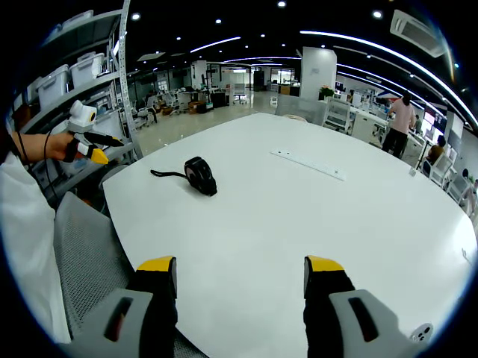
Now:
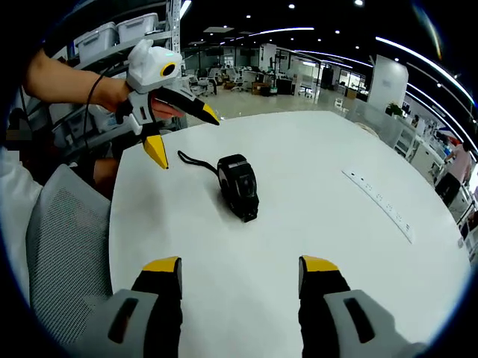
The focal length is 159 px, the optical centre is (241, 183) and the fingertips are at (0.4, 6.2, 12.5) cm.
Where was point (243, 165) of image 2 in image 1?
[200, 161]
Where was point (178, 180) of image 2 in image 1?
[158, 188]
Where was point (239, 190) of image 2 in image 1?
[202, 176]
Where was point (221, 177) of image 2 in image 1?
[189, 173]
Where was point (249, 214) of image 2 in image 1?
[212, 190]
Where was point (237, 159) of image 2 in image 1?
[196, 159]
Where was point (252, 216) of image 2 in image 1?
[214, 191]
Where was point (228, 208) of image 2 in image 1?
[198, 191]
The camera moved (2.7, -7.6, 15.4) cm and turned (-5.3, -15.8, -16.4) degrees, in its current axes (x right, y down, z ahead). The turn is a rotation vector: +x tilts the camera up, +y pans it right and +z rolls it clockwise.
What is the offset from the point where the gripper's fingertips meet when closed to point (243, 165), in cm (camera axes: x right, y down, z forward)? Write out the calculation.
Same point in image 1: (200, 161)
Lens distortion: small
Without the rotation = (200, 161) rotated by (5.3, 15.8, 16.4) degrees = (254, 142)
Disparity in y = 142 - 165 = -23 px
Pixels from centre = 142 - 183 = -41 px
Depth = (focal length * move down - pixels from centre * move ahead) / disparity = (159 * (-7.6) - (-41) * 15.4) / (-23) = (-1208.4 - (-631.4)) / (-23) = -577 / (-23) = 25.1 cm
Right of the camera = (x - centre x) * depth / focal length = (243 - 241) * 25.1 / 159 = 0.3 cm
Down from the camera = (y - centre y) * depth / focal length = (165 - 183) * 25.1 / 159 = -2.8 cm
Offset = (right, down, depth) - fingertips = (0.3, -2.8, 25.1) - (0.4, 6.2, 12.5) = (-0.1, -9.0, 12.6) cm
Is that point where the fingertips would close? no
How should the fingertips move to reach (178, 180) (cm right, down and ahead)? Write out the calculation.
Same point in image 1: (158, 188)
Lens distortion: too large to triangulate
Depth by eye ~ 33.6 cm
Right of the camera ~ -14.1 cm
Down from the camera ~ -0.6 cm
Offset = (right, down, depth) - fingertips = (-14.1, -0.6, 33.6) - (0.4, 6.2, 12.5) = (-14.5, -6.8, 21.1) cm
Is that point where the fingertips would close? no
